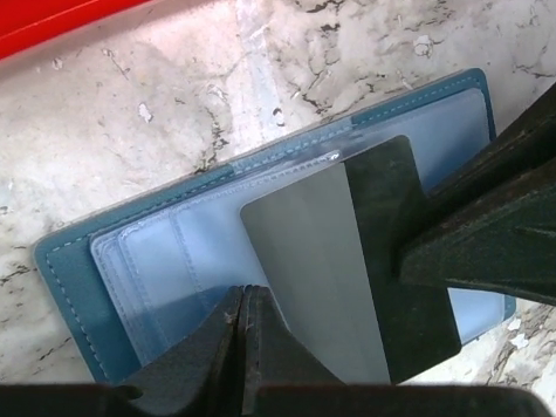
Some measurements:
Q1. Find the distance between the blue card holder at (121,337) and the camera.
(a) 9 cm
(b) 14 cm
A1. (b)

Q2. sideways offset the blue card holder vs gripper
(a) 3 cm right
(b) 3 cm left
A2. (b)

